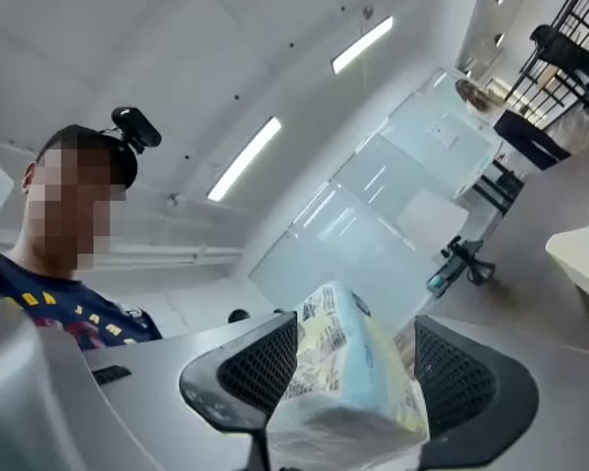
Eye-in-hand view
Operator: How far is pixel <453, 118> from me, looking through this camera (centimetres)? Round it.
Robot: 241 centimetres
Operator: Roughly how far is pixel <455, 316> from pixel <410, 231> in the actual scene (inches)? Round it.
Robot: 13 inches
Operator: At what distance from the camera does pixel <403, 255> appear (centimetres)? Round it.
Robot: 271 centimetres
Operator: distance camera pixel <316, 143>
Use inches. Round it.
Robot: 127 inches
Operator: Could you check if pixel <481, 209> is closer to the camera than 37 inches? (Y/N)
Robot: N
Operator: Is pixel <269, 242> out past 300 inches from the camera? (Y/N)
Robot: N
